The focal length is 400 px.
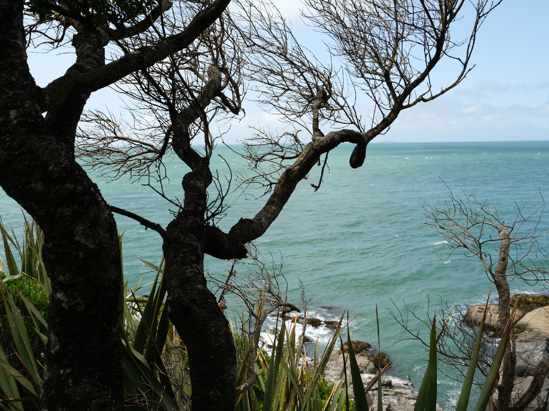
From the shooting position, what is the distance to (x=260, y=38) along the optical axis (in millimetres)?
4862

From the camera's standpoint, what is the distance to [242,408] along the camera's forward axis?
2178 mm

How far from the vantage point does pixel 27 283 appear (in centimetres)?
304

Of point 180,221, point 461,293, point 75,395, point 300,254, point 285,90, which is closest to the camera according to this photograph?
point 75,395

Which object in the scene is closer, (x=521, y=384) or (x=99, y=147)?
(x=99, y=147)

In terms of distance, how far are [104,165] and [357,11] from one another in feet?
11.0

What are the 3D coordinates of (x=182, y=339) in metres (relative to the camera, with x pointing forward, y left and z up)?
(1.52, 0.35, -0.51)

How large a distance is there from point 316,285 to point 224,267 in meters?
3.64

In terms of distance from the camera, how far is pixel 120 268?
158 centimetres

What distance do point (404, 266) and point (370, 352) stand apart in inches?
320

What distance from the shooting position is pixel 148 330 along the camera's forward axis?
6.52 ft

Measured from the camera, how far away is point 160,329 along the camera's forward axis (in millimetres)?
2148

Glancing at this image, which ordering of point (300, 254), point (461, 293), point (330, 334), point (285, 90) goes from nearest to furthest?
1. point (285, 90)
2. point (330, 334)
3. point (461, 293)
4. point (300, 254)

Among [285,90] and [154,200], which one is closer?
[285,90]

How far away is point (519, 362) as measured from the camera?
9023 mm

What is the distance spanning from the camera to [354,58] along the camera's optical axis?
476cm

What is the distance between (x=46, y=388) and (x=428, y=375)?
1.29 m

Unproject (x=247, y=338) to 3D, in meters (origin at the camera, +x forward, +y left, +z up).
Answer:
(3.60, 0.25, -1.20)

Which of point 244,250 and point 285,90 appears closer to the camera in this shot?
point 244,250

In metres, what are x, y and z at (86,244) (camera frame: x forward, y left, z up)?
(1.36, 0.64, -0.13)

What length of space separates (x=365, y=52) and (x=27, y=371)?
4.37 metres

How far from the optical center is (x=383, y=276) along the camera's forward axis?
1694 centimetres

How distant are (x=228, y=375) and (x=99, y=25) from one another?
214 centimetres
